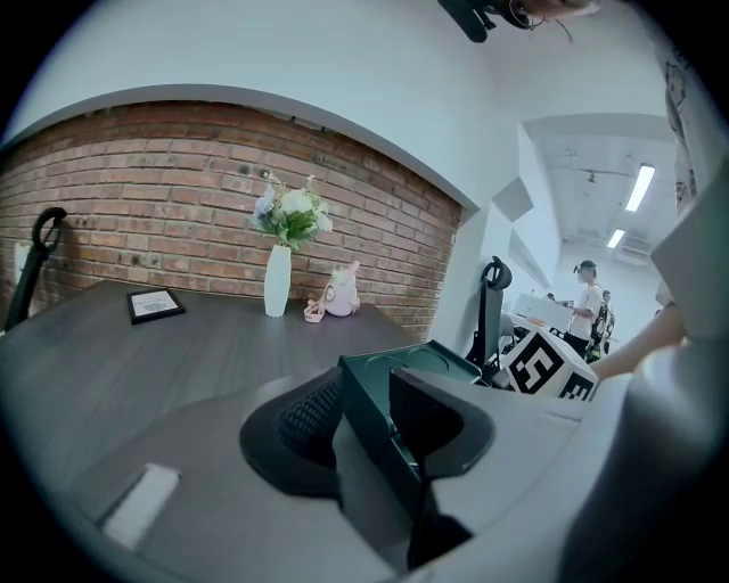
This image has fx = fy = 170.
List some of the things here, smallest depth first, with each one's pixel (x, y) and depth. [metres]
1. white flower vase: [277, 278]; 0.454 m
2. pink pig figurine: [338, 298]; 0.570 m
3. black office chair: [496, 276]; 0.857 m

